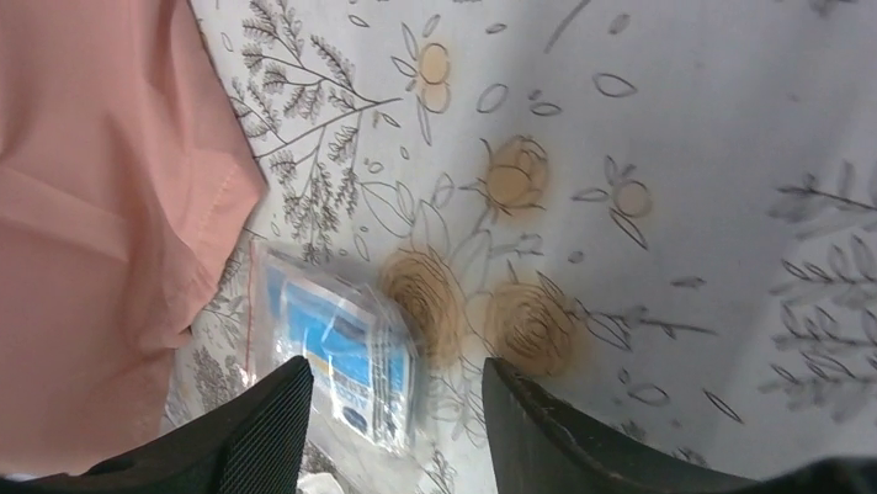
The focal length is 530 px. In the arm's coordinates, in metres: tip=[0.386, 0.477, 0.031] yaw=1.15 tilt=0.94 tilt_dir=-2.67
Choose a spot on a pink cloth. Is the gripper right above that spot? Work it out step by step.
Pink cloth: at (67, 179)
Where the gripper would land: (449, 345)
Error right in the picture ≈ -0.217 m
Error up in the picture ≈ 0.038 m
Picture right, in the arm's axes = (cos(yaw), sin(yaw)) = (cos(1.15), sin(1.15)) = (0.408, 0.913)
Picture up, in the arm's axes = (-sin(yaw), cos(yaw)) = (-0.913, 0.408)
Move = error right * picture right + error up * picture up = -0.217 * (0.408, 0.913) + 0.038 * (-0.913, 0.408) = (-0.123, -0.183) m
Target = tip + move = (0.386, 0.477) + (-0.123, -0.183) = (0.263, 0.294) m
Distance to move = sqrt((-0.123)^2 + (-0.183)^2) = 0.220 m
Lined up (within 0.02 m)? 0.220 >= 0.02, so no
